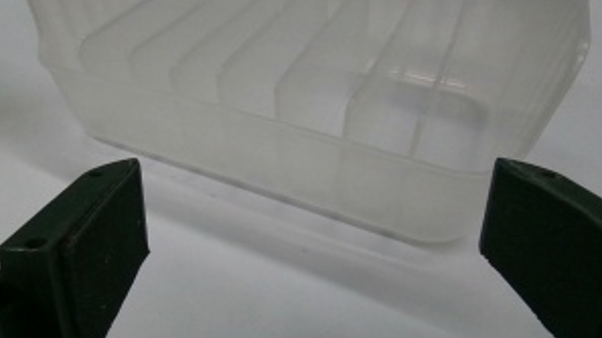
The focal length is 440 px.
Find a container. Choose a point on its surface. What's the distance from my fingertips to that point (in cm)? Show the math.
Where the fingertips would meet: at (309, 191), depth: about 11.2 cm
Container: at (321, 59), depth: about 22.1 cm
Forward = object depth - fingertip depth = 22.1 - 11.2 = 10.9 cm
Right of the fingertips: about 1.4 cm
Down from the fingertips: about -6.0 cm
Straight-line distance = sqrt(forward^2 + right^2 + down^2) = sqrt(10.9^2 + 1.4^2 + (-6.0)^2) = 12.5 cm
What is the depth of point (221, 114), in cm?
18.1
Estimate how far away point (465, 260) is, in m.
0.186
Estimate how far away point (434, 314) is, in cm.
16.9
